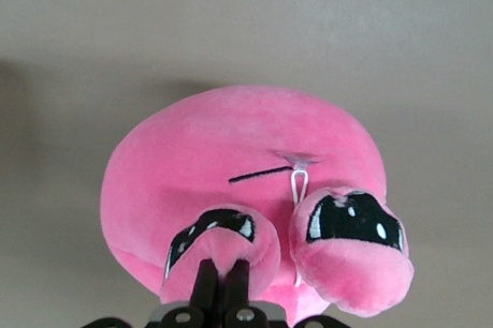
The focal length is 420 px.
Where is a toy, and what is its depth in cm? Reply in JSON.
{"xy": [260, 175], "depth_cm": 23.5}
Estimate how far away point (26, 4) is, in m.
0.47
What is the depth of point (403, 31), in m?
0.47
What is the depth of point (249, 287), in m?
0.15
